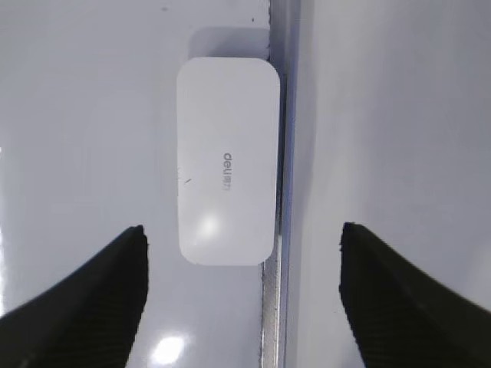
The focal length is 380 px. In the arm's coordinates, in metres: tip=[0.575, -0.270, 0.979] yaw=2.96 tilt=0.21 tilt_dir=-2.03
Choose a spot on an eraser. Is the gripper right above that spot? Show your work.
Eraser: pixel (226, 180)
Where the gripper would land: (228, 167)
Gap right in the image ≈ -0.002 m
Gap up in the image ≈ -0.008 m
Image right, in the arm's axes = (cos(yaw), sin(yaw)) = (cos(2.96), sin(2.96)) = (-0.984, 0.181)
Image up, in the arm's axes = (-sin(yaw), cos(yaw)) = (-0.181, -0.984)
Move = gap right * image right + gap up * image up = -0.002 * (-0.984, 0.181) + (-0.008) * (-0.181, -0.984) = (0.003, 0.008) m
Target = tip + move = (0.575, -0.270) + (0.003, 0.008) = (0.578, -0.262) m
Distance to move = sqrt(0.003^2 + 0.008^2) = 0.009 m
Lined up (within 0.02 m)? 0.009 < 0.02, so yes
